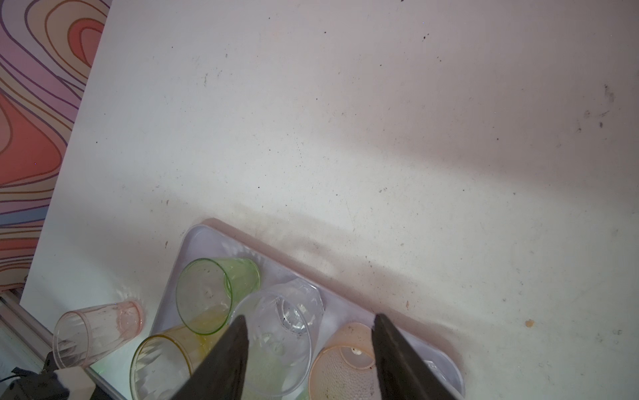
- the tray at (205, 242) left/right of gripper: Left
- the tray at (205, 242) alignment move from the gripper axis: Left by 15.8 cm, then down by 11.6 cm
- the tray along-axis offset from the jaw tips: 21.1 cm
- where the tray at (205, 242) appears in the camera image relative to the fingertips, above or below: Above
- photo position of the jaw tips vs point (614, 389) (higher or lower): Higher
